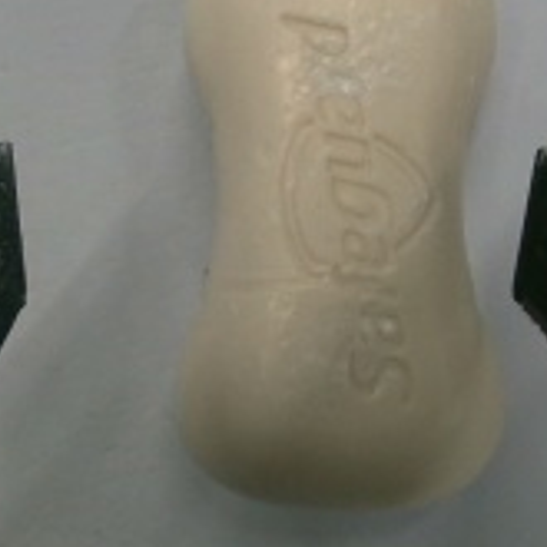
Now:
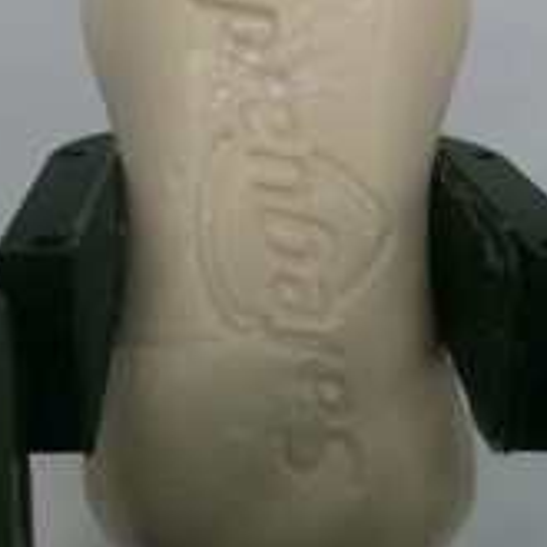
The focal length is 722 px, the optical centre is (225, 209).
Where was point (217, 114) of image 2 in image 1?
moved
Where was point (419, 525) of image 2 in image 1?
moved
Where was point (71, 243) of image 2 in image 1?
on the gripper
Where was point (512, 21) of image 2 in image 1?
out of view
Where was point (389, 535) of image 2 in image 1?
moved
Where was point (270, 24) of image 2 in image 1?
moved
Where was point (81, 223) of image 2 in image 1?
on the gripper
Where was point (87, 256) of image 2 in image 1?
on the gripper
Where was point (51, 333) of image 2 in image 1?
on the gripper
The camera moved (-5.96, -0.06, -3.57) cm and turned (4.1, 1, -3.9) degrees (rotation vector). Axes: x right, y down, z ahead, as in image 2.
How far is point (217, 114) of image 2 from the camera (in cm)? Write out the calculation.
Match in image 1: it moved, so can't triangulate
Depth ~ 7.8 cm
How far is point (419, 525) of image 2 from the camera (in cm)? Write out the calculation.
Match in image 1: it moved, so can't triangulate
Depth ~ 8.0 cm
